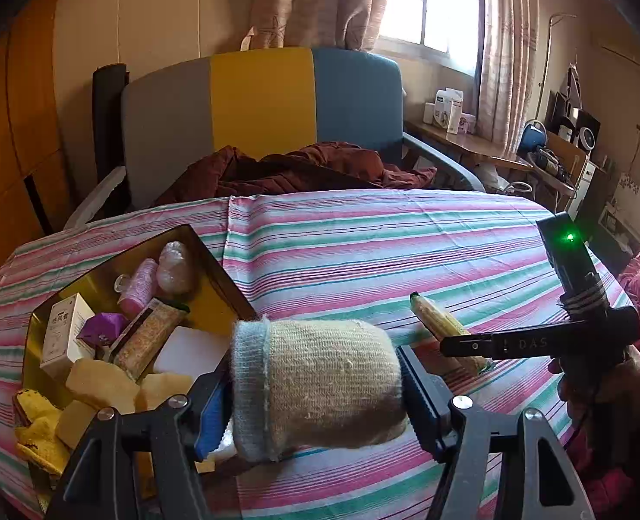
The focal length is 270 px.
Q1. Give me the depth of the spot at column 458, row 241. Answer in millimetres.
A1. 410 millimetres.

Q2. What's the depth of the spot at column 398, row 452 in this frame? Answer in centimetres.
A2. 16.4 centimetres.

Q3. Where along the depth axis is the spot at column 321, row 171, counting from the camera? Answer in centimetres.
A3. 57.9 centimetres.

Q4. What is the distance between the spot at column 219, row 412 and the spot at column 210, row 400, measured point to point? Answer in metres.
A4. 0.008 metres.

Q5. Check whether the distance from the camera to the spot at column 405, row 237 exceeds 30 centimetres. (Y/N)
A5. Y.

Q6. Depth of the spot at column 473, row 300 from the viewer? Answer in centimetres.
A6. 30.4 centimetres.

